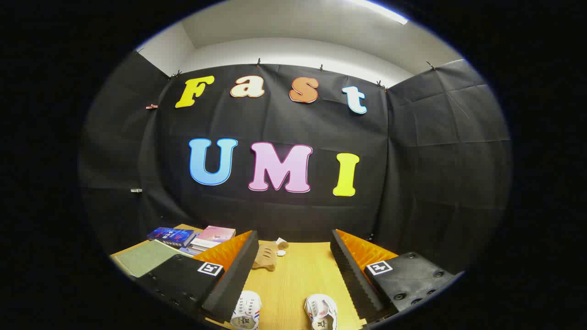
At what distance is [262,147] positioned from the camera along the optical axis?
817mm

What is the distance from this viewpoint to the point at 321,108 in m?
0.88

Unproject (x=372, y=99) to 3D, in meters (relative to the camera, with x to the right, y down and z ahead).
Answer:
(0.585, -0.640, 0.949)

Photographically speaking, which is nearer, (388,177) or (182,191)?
(182,191)

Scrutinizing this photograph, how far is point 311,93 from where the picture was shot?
2.860 feet

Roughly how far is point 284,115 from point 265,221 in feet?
2.37

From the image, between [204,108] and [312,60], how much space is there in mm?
941

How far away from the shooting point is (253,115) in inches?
31.83

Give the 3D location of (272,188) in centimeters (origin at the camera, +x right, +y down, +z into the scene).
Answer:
(-14.2, 11.4, 82.9)

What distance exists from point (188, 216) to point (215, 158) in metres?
0.51

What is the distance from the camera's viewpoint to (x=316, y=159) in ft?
2.84

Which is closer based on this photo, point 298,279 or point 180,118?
point 298,279

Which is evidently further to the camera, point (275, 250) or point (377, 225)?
point (377, 225)

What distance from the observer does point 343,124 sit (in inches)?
35.41

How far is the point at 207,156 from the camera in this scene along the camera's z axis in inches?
30.35

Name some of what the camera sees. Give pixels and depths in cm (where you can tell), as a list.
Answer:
- wooden table [298, 274]: 44.9 cm
- small brown plush toy [269, 256]: 50.6 cm
- green mat [142, 259]

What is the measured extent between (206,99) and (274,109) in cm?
49.0

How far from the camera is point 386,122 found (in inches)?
38.07
